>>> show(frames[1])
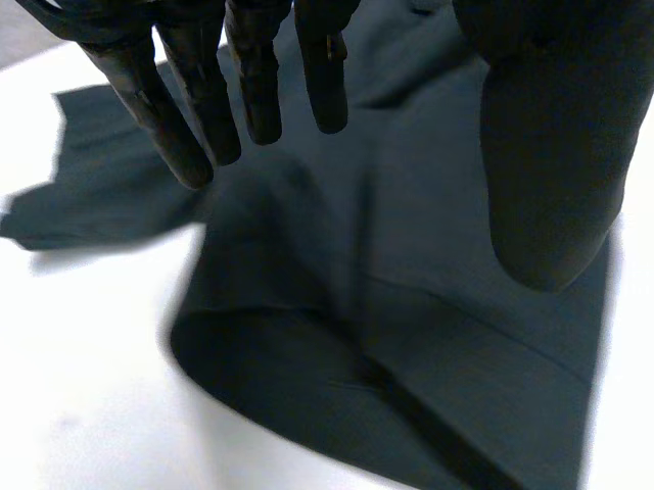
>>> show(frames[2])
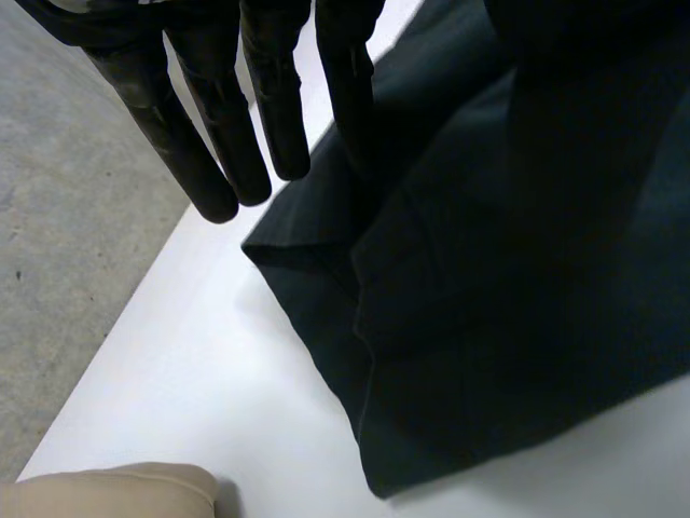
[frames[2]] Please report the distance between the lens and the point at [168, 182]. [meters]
It's roughly 0.493 meters from the lens.
